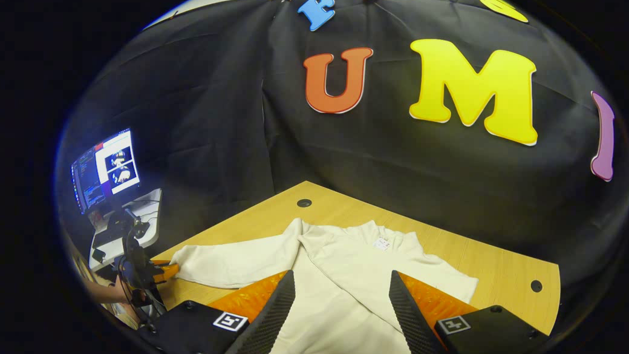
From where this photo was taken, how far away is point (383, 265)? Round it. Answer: 14 inches.
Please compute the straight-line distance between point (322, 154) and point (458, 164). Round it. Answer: 20 inches.
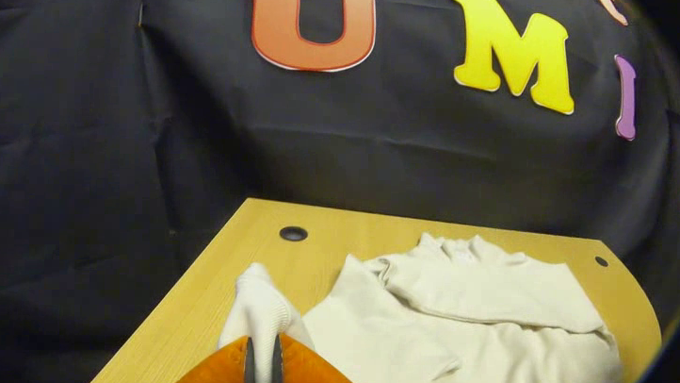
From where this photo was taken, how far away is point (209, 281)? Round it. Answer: 14 inches.
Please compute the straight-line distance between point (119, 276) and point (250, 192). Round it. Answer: 16 inches.
